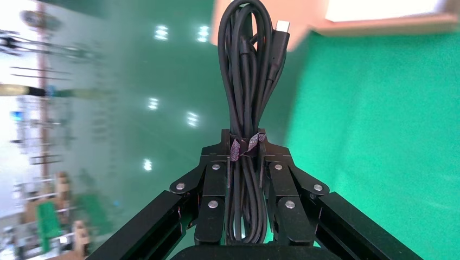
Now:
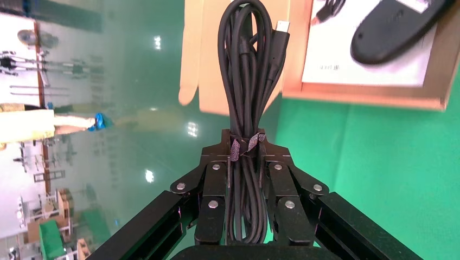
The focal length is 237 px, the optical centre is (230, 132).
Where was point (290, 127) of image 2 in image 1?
[316, 64]
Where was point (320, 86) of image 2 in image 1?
[347, 23]
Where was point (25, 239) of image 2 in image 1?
[22, 220]
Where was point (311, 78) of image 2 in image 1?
[338, 17]
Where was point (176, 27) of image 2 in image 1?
out of view
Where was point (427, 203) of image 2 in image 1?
[436, 113]
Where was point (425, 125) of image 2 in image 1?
[439, 45]
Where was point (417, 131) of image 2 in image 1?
[432, 51]
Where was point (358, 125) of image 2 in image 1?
[379, 54]
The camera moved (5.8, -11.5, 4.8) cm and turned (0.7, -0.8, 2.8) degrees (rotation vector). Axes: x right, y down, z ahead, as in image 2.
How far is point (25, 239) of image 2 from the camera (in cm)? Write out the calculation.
Same point in image 1: (22, 220)
Lens distortion: small
Without the rotation = (22, 220) rotated by (-0.7, 0.8, -2.8) degrees = (31, 232)
Disparity in y = 232 − 239 = -7 px, too small to triangulate
Estimated depth ≈ 461.5 cm
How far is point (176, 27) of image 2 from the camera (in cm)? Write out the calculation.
Same point in image 1: out of view, so can't triangulate
Estimated depth ≈ 53.1 cm
